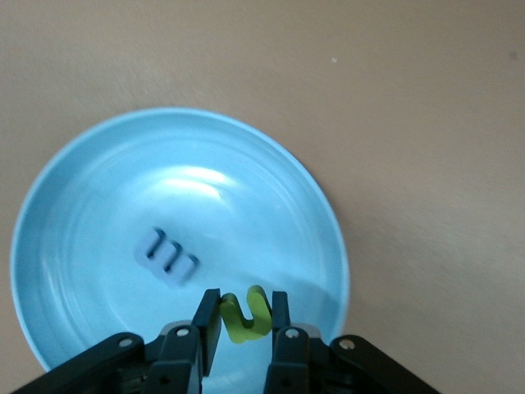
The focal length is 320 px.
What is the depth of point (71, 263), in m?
0.204
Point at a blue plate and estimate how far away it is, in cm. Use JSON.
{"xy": [246, 204], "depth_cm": 20.0}
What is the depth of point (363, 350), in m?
0.106
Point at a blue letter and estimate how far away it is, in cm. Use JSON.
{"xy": [166, 259], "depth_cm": 20.0}
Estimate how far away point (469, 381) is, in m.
0.214
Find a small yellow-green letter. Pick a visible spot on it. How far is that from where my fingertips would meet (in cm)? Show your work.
Where the fingertips would meet: at (245, 320), depth ≈ 16.4 cm
Small yellow-green letter: at (244, 321), depth ≈ 15.2 cm
Ahead = object depth - fingertip depth = 15.2 - 16.4 = -1.2 cm
Right of the fingertips ≈ 0.0 cm
Down from the fingertips ≈ -0.4 cm
Straight-line distance = sqrt(ahead^2 + right^2 + down^2) = sqrt((-1.2)^2 + 0.0^2 + (-0.4)^2) = 1.3 cm
